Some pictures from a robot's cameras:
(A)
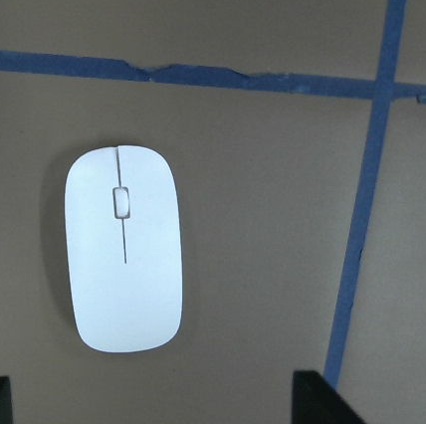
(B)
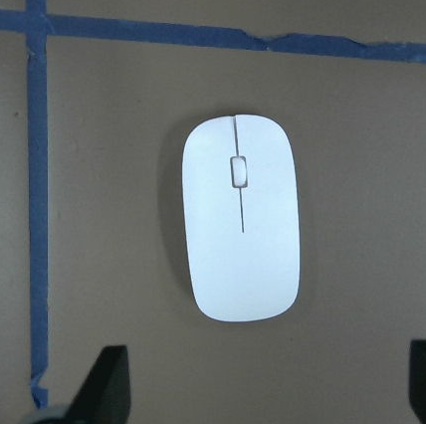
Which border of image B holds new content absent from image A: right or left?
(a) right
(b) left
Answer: b
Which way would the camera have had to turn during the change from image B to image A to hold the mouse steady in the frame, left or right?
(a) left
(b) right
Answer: a
